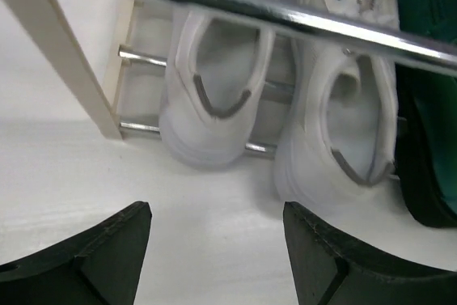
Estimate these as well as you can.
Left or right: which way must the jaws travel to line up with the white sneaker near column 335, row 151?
Right, as far as I can tell.
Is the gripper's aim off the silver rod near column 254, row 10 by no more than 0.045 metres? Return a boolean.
False
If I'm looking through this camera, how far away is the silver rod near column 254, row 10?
It's about 0.098 metres away.
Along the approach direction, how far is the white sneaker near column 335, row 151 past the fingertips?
0.046 metres.
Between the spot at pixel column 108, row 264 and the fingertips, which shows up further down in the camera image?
In the camera image, the spot at pixel column 108, row 264 appears further down.
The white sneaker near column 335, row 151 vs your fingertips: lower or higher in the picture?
The white sneaker near column 335, row 151 is higher in the picture.
